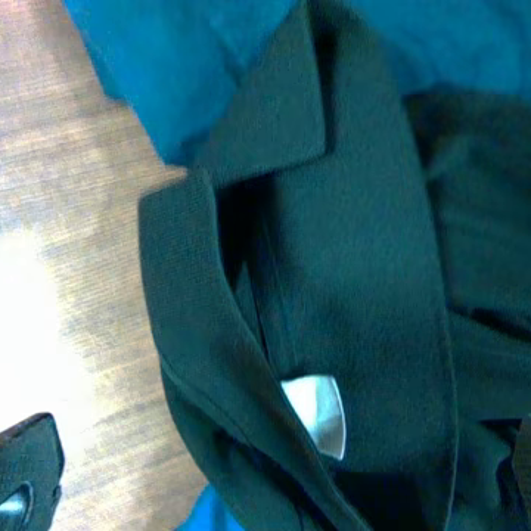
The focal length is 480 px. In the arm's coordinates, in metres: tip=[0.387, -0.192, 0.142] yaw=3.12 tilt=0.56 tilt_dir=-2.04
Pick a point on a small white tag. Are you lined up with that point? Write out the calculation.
Small white tag: at (311, 391)
Where the gripper would land: (259, 396)
Offset right in the image: about 0.023 m
Offset up in the image: about -0.004 m
Image right, in the arm's axes = (cos(yaw), sin(yaw)) = (cos(3.12), sin(3.12)) = (-1.000, 0.022)
Image up, in the arm's axes = (-sin(yaw), cos(yaw)) = (-0.022, -1.000)
Move = offset right * image right + offset up * image up = 0.023 * (-1.000, 0.022) + (-0.004) * (-0.022, -1.000) = (-0.023, 0.005) m
Goal = tip + move = (0.387, -0.192) + (-0.023, 0.005) = (0.364, -0.187) m
Distance to move = sqrt((-0.023)^2 + 0.005^2) = 0.024 m
Lined up (within 0.02 m)? 0.024 >= 0.02, so no
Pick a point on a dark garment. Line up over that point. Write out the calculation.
Dark garment: at (432, 248)
Where the gripper would land: (259, 396)
Offset right in the image: about 0.059 m
Offset up in the image: about 0.045 m
Image right, in the arm's axes = (cos(yaw), sin(yaw)) = (cos(3.12), sin(3.12)) = (-1.000, 0.022)
Image up, in the arm's axes = (-sin(yaw), cos(yaw)) = (-0.022, -1.000)
Move = offset right * image right + offset up * image up = 0.059 * (-1.000, 0.022) + 0.045 * (-0.022, -1.000) = (-0.060, -0.044) m
Goal = tip + move = (0.387, -0.192) + (-0.060, -0.044) = (0.327, -0.236) m
Distance to move = sqrt((-0.060)^2 + (-0.044)^2) = 0.074 m
Lined up before moving (within 0.02 m)? 0.074 >= 0.02, so no
